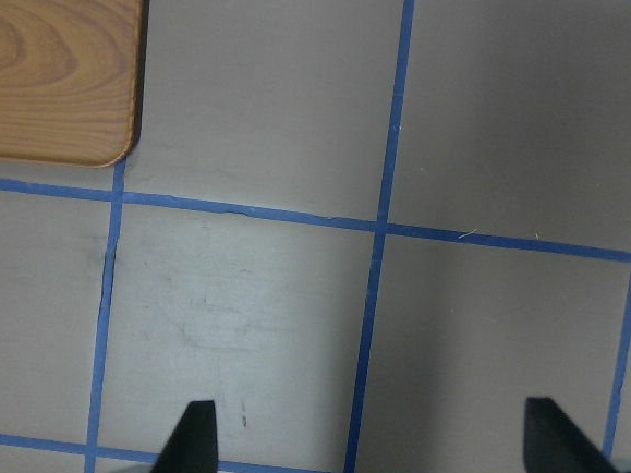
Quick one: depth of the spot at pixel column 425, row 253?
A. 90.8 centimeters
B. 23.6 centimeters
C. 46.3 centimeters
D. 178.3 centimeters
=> C
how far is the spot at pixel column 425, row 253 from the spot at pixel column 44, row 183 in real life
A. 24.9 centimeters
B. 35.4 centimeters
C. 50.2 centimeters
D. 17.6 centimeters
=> B
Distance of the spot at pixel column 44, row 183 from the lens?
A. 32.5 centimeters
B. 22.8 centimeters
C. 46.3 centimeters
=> C
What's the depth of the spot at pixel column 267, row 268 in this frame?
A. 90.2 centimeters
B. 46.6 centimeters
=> B
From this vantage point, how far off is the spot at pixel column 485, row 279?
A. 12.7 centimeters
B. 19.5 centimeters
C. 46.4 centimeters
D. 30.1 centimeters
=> C
